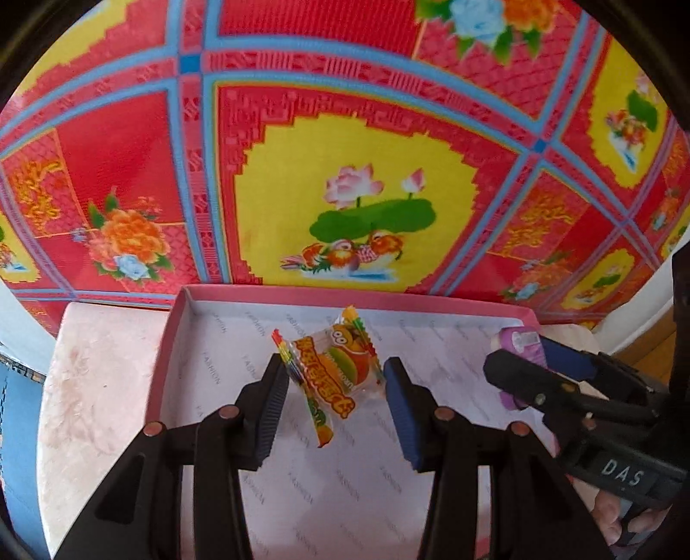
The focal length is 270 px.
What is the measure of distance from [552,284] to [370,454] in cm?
20.8

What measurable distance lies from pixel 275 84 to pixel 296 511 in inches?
7.60

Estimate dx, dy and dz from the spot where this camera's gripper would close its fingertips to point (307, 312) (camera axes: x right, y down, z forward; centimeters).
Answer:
(-1.7, -2.2, 4.1)

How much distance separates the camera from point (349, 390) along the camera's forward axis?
0.10m

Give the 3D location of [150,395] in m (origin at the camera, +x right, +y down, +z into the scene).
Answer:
(-0.091, 0.051, 0.101)

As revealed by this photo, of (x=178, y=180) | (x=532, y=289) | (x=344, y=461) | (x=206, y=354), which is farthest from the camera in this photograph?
(x=532, y=289)

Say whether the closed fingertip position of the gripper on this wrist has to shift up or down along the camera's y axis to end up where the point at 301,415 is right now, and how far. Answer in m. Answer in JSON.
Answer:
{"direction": "down", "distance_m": 0.036}

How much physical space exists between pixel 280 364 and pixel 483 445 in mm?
85

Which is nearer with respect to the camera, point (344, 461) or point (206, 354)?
point (344, 461)

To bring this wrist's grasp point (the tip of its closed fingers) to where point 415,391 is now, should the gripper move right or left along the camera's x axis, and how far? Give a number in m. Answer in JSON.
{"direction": "right", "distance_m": 0.031}

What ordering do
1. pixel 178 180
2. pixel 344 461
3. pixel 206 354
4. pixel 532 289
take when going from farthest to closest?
1. pixel 532 289
2. pixel 206 354
3. pixel 344 461
4. pixel 178 180

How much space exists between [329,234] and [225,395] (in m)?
0.11

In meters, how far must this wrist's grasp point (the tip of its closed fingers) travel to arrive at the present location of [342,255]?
0.06

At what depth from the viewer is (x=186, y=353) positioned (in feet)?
0.47

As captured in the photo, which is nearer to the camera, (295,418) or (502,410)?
(295,418)

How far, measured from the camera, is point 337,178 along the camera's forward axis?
3.94 inches

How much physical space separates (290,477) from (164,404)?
0.08 meters

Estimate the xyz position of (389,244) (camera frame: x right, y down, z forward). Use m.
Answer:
(0.029, -0.026, 0.134)

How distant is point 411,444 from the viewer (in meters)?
0.07

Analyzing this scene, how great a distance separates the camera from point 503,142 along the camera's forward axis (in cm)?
8.3

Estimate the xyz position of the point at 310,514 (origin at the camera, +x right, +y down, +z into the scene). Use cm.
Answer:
(-1.3, 12.2, 10.7)

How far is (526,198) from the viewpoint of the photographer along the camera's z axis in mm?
107

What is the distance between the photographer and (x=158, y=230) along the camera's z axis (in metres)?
0.11

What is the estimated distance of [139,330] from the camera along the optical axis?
0.15 meters

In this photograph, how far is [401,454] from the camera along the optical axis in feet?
0.45

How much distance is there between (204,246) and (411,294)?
0.13 meters

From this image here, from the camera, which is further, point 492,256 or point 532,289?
point 532,289
